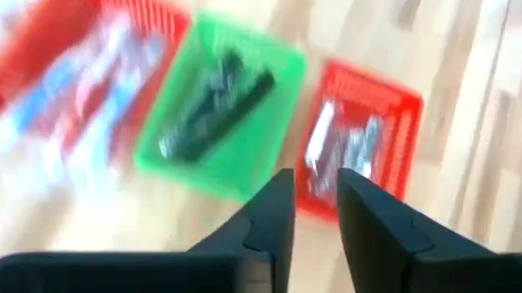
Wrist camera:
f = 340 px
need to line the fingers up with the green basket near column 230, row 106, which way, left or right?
left
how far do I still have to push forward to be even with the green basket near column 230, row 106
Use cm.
23.7 cm
